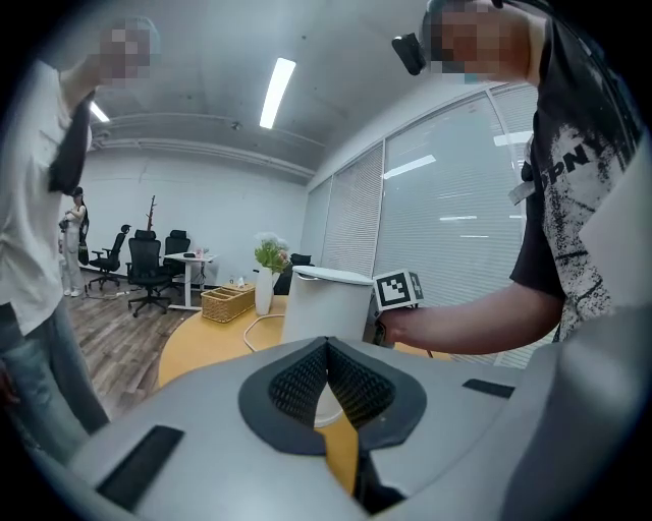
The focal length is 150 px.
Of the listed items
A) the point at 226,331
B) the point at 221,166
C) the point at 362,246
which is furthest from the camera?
the point at 221,166

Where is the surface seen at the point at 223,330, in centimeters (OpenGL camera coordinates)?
(-35.5, -24.1, -45.8)

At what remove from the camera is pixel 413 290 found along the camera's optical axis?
0.792 ft

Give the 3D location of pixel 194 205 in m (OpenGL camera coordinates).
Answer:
(-2.697, 1.175, -2.506)

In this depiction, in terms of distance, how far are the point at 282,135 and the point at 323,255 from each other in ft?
9.10

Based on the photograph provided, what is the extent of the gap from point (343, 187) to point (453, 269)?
1.77 metres

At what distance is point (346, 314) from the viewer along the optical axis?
191 mm

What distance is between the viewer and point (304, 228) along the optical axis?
3.35 metres

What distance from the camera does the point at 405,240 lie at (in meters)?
1.15

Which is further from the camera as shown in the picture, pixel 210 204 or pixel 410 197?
pixel 210 204

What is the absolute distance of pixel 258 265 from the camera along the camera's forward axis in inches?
127.39

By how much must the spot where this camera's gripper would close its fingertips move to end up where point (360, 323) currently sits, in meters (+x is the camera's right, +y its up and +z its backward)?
(0.041, -0.033, -0.095)

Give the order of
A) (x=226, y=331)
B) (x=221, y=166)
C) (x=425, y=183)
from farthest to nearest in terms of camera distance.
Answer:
(x=221, y=166), (x=425, y=183), (x=226, y=331)

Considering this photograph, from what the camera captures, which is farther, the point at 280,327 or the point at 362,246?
the point at 362,246

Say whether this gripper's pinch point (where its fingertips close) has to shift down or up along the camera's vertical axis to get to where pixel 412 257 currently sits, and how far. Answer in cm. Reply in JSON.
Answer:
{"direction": "up", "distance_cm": 8.3}

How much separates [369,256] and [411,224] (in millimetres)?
519

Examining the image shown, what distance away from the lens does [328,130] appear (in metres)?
2.67

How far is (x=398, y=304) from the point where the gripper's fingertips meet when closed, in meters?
0.18

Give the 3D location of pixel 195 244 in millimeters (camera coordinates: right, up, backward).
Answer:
(-2655, 351, -2596)

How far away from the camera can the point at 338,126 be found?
2.40 metres

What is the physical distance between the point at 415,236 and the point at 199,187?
3.87 meters

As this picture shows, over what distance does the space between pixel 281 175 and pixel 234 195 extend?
117.3 cm

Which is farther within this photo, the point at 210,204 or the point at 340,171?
the point at 210,204

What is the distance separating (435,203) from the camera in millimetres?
933

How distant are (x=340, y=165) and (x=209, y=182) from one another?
2729 millimetres

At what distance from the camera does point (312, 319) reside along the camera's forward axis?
191 mm

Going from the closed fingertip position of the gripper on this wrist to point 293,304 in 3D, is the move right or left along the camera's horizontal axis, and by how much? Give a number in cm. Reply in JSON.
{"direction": "left", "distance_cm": 5.1}
